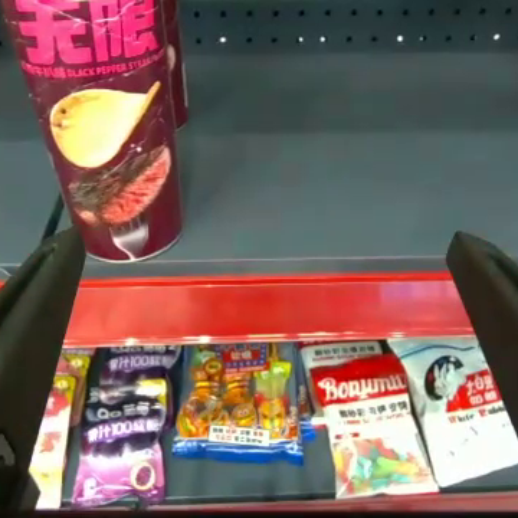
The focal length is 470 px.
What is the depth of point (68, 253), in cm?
11.5
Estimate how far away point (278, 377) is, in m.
0.630
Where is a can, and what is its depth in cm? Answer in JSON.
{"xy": [88, 43], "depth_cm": 18.7}
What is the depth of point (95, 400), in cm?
63.1
